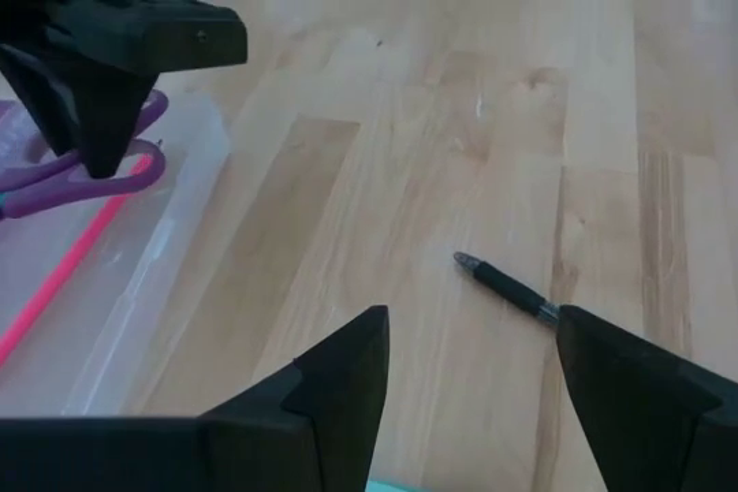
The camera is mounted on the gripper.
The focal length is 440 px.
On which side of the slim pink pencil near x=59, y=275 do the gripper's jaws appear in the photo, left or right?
Right.
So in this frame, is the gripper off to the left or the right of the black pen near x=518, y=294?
Left.
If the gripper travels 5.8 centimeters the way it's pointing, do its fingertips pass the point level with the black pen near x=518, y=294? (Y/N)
N.
